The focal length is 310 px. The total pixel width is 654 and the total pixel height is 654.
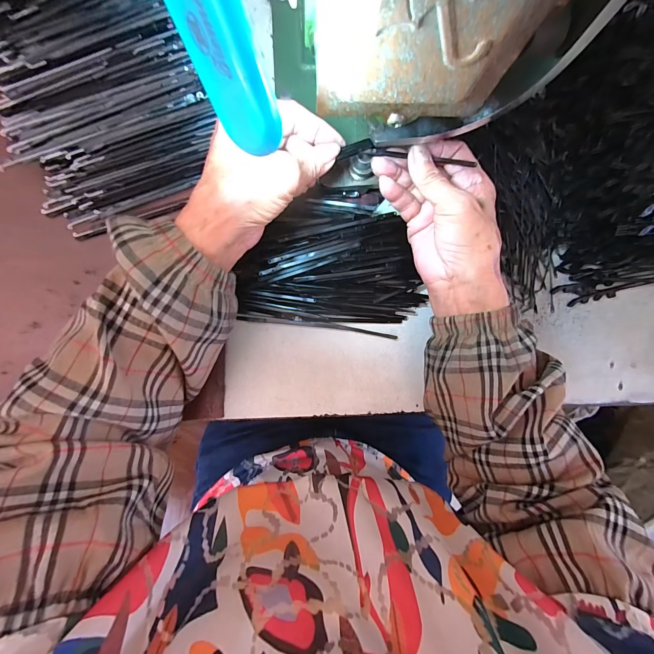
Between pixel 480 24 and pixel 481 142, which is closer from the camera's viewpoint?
pixel 480 24

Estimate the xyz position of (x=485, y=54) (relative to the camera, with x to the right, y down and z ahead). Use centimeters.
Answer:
(6.7, -11.5, 13.2)

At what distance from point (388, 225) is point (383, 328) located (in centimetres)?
10.2

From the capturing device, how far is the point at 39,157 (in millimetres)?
282

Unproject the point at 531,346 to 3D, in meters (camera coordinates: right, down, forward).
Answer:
(0.156, 0.015, 0.237)

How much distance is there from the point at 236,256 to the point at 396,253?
0.509 ft

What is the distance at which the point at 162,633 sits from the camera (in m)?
0.172

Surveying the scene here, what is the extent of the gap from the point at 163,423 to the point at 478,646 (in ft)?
0.772

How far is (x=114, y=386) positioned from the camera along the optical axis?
7.63 inches

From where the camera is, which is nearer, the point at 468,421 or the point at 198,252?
the point at 198,252

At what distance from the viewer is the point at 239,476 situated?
384mm

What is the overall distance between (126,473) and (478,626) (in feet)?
0.753

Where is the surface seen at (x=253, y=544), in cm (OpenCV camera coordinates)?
(-5.5, 16.2, 23.4)

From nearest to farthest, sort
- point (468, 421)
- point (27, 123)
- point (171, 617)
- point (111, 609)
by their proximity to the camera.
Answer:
point (111, 609) < point (171, 617) < point (468, 421) < point (27, 123)

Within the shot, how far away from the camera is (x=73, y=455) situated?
0.616ft

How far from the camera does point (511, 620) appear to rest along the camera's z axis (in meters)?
0.194

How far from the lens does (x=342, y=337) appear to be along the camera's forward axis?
1.012 feet

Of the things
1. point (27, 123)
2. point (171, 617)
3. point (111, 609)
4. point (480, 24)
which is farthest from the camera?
point (27, 123)

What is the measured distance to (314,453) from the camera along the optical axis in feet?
1.182

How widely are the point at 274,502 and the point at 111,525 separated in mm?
136

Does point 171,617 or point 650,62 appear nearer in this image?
point 171,617

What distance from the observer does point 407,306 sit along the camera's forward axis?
0.316m

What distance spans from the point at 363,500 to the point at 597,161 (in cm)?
37.8
